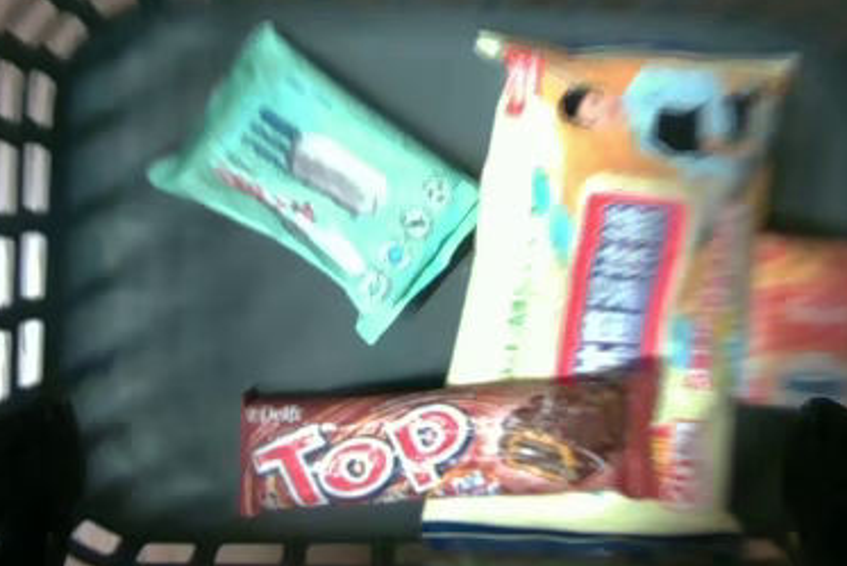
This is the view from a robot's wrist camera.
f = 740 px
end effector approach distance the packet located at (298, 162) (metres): 0.197
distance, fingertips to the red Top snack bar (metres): 0.212
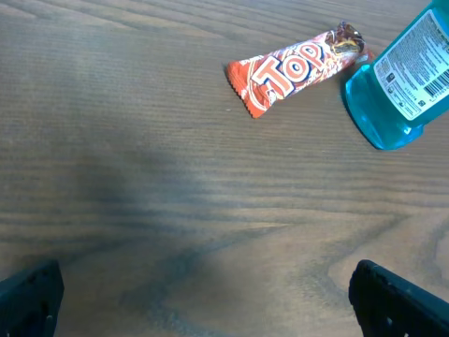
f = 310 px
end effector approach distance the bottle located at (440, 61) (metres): 0.148
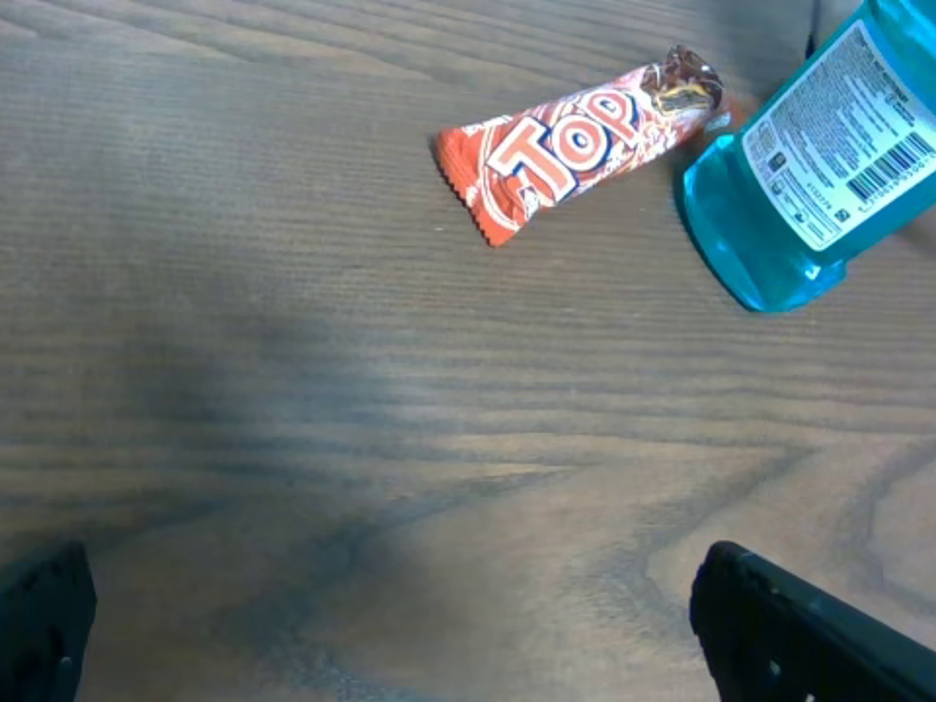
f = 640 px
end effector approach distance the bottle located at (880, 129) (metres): 0.148
